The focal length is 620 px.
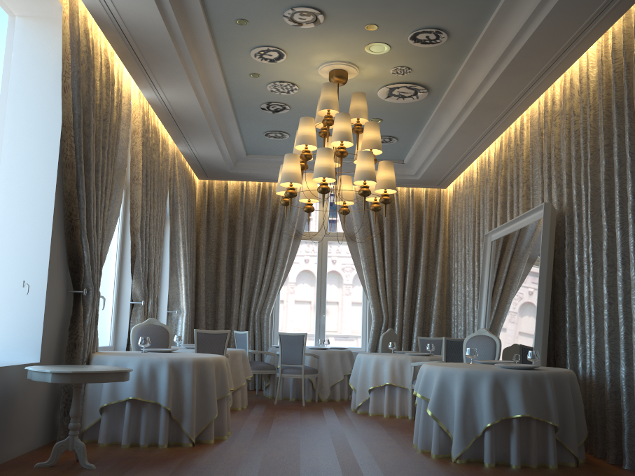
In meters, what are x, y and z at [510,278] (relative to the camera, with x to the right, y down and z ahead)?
(2.48, 0.53, 7.98)

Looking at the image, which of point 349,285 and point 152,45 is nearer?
point 152,45

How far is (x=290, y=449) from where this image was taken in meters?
5.91

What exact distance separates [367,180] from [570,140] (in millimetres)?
2342

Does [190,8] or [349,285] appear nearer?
[190,8]

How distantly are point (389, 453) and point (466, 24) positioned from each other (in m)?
4.38

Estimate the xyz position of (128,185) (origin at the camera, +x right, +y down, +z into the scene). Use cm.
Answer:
(-265, -74, 871)

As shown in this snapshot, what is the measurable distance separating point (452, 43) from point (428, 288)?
6.36 m

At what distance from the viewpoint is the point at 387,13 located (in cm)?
630

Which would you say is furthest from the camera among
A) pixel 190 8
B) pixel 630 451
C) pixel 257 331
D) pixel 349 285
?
pixel 349 285

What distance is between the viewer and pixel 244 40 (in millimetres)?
6961

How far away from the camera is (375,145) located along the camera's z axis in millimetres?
7203

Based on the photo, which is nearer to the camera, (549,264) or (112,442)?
(112,442)

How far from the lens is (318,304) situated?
12.5 meters

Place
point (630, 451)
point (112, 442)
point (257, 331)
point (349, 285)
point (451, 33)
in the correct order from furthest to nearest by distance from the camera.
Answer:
point (349, 285), point (257, 331), point (451, 33), point (112, 442), point (630, 451)

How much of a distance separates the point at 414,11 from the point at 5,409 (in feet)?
17.0

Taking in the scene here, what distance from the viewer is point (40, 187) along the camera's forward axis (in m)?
5.80

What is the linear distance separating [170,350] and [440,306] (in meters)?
6.54

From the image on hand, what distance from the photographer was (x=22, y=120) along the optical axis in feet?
19.3

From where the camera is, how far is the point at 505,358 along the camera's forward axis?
7.79 meters

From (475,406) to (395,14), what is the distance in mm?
3899

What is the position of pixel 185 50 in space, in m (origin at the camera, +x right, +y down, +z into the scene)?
(-1.44, -2.05, 6.79)

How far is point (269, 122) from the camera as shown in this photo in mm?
9667
